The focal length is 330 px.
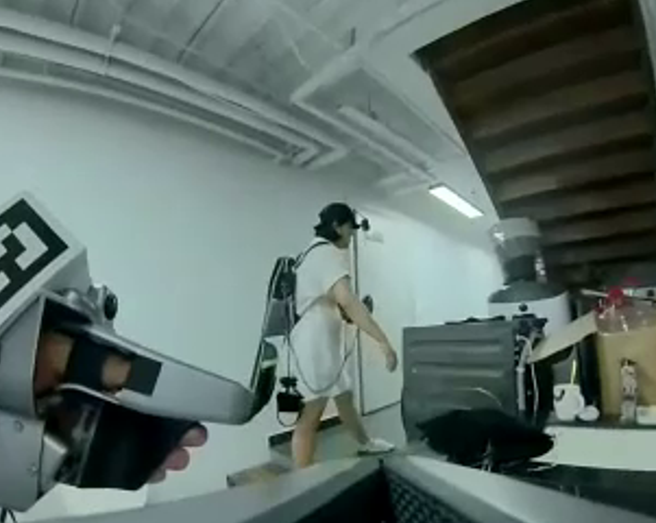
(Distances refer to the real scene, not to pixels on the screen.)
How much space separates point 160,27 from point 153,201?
1.084m

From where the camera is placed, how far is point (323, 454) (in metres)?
2.118

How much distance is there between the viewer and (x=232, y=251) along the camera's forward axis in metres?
2.365

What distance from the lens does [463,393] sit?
117.9 cm

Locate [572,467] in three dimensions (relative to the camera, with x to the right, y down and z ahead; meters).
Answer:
(0.464, 0.400, 0.459)

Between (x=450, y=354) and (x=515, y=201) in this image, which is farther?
(x=515, y=201)

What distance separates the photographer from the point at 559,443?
1.978 feet

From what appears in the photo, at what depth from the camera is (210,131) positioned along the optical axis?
240.1 centimetres

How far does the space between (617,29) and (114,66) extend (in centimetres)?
284.8

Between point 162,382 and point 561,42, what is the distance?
7.716 feet

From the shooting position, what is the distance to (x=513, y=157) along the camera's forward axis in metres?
2.085

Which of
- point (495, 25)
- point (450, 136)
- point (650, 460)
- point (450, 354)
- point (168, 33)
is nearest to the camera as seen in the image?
point (650, 460)

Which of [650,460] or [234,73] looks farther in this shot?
[234,73]

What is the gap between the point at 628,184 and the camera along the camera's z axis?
179.3cm

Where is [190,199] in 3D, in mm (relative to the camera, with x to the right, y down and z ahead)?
(-944, -429, 2231)

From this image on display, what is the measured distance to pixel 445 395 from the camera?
4.044ft

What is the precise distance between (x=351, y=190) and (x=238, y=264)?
147.7 cm

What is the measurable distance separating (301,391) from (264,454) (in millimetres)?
966

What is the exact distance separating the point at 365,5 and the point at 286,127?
1024 mm

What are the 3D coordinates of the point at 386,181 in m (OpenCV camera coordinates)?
(0.615, -0.861, 3.462)

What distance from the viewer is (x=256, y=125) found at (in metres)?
2.306

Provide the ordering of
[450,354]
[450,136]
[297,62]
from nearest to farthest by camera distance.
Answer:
[450,354], [297,62], [450,136]

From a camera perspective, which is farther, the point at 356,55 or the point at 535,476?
the point at 356,55
